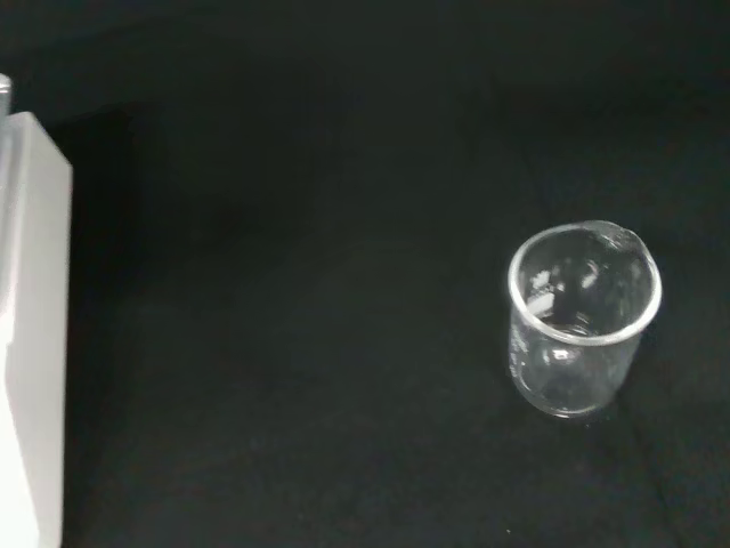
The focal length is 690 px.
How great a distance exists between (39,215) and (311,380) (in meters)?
0.168

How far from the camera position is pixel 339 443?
12.32 inches

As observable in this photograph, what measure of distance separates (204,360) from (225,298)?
36 millimetres

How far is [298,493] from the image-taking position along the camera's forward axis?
0.994 feet

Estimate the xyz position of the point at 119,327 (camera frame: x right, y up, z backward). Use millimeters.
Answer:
(-129, -27, -364)

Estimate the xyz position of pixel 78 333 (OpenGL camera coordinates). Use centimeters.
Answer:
(-15.1, -3.1, -36.5)

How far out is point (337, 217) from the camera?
1.262 ft

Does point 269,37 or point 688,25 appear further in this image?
point 269,37

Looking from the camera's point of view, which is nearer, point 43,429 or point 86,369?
point 43,429

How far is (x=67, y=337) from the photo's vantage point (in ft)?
1.197

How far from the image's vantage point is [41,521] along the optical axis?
291 mm

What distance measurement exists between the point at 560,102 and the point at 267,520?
11.06 inches

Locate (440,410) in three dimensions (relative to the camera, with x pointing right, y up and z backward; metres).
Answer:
(0.033, -0.061, -0.315)

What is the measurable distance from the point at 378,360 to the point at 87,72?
1.006ft

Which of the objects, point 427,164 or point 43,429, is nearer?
point 43,429

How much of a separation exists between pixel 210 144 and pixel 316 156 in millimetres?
69

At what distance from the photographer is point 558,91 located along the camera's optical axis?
1.361 ft

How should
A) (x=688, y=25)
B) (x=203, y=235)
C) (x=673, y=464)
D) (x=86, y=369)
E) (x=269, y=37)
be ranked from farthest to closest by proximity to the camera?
(x=269, y=37)
(x=688, y=25)
(x=203, y=235)
(x=86, y=369)
(x=673, y=464)

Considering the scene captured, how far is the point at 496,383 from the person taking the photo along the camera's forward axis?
0.319m

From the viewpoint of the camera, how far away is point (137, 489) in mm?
314

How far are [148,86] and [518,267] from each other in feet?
1.022

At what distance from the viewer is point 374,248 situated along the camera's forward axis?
1.212 ft

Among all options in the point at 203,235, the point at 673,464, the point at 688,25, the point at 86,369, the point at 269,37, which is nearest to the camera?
the point at 673,464
